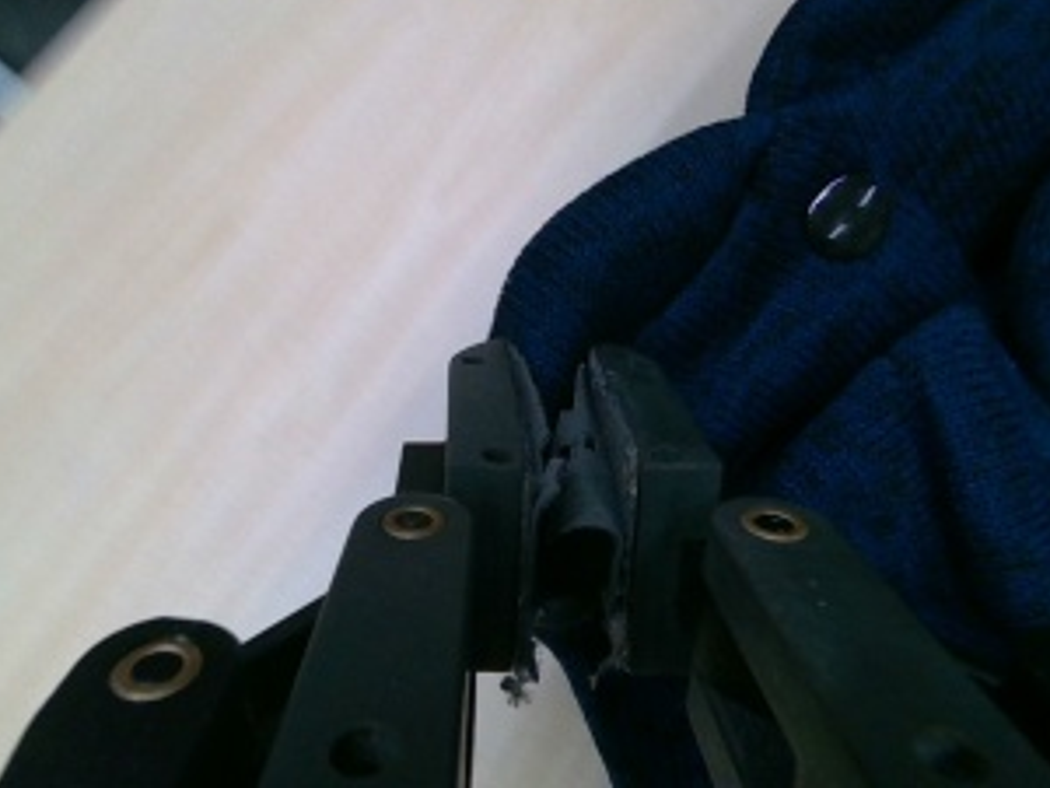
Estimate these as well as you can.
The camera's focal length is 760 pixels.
Which way should the camera pan to push the dark round button seen at <848, 215> further from the centre of the view, left or right?
left
If the robot turned its wrist camera as little as possible so that the dark round button seen at <848, 215> just slipped out of view, would it turn right or left?
left
